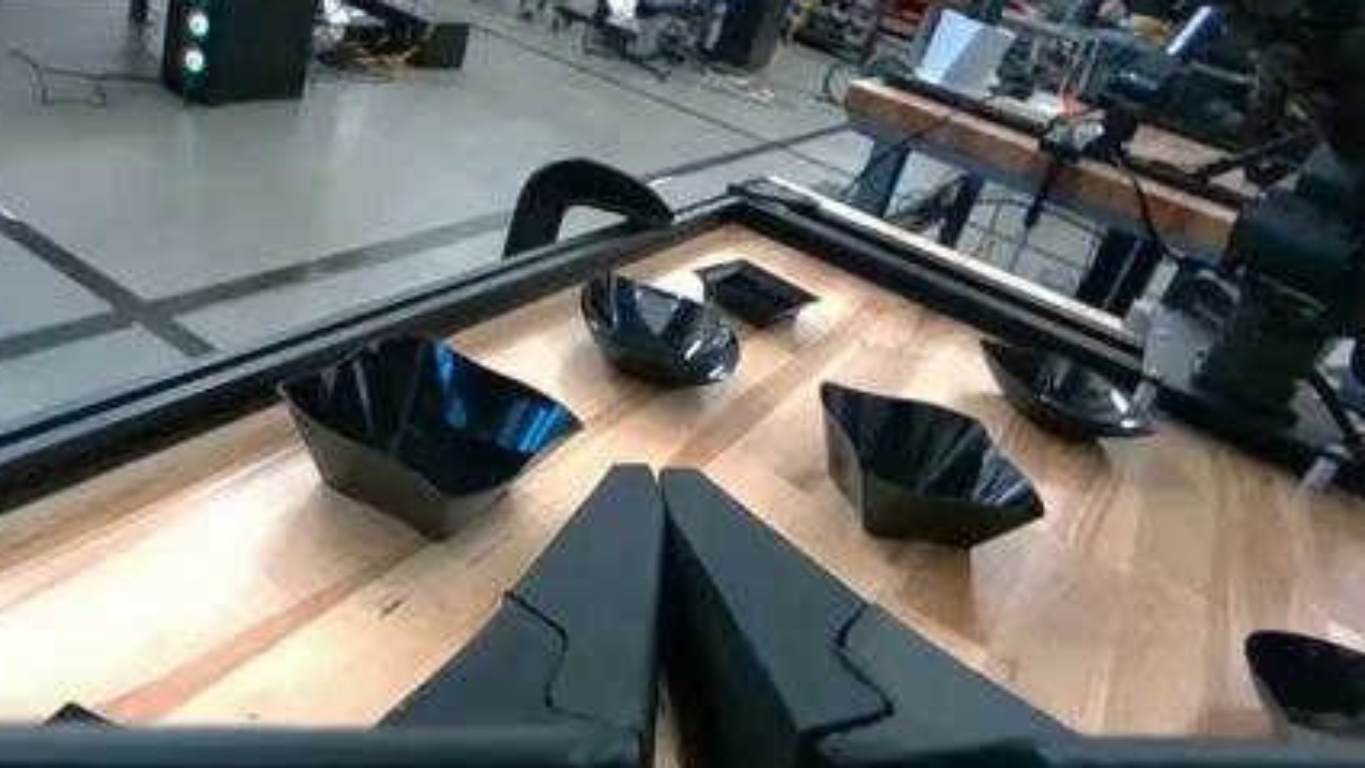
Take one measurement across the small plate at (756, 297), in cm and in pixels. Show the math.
Real size ≈ 6.6 cm
Edge pixels: (699, 267), (793, 314)
Size in pixels = √((793 − 699)² + (314 − 267)²) = 105 px
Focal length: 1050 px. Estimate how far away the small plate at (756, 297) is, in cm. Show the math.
Depth = focal length × real size ÷ size in pixels = 1050 × 6.6 ÷ 105 = 66.0 cm
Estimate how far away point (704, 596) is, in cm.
8.1
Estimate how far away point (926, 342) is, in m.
0.681
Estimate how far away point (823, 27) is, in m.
5.173
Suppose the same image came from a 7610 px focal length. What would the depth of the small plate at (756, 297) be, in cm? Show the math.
Depth = focal length × real size ÷ size in pixels = 7610 × 6.6 ÷ 105 = 478.3 cm
